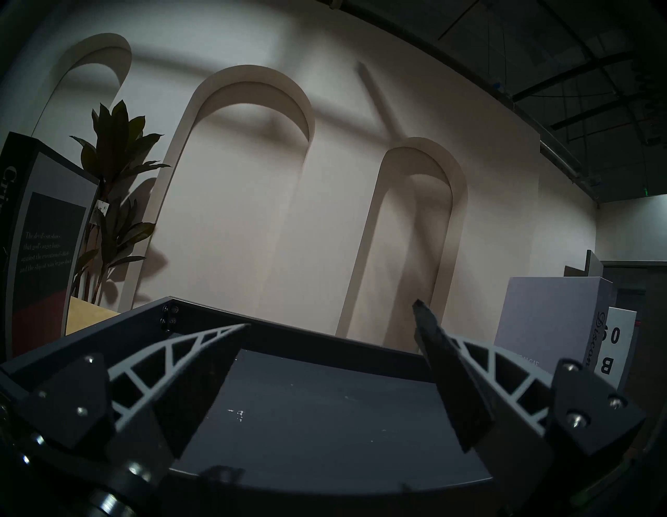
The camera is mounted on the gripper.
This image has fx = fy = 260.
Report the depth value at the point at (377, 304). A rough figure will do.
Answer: About 191 centimeters from the camera.
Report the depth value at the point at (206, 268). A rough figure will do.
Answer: About 159 centimeters from the camera.
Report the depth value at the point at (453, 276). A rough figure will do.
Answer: About 186 centimeters from the camera.
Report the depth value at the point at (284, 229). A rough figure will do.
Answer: About 154 centimeters from the camera.
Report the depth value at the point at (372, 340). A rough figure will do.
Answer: About 189 centimeters from the camera.
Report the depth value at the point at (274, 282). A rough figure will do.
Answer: About 152 centimeters from the camera.
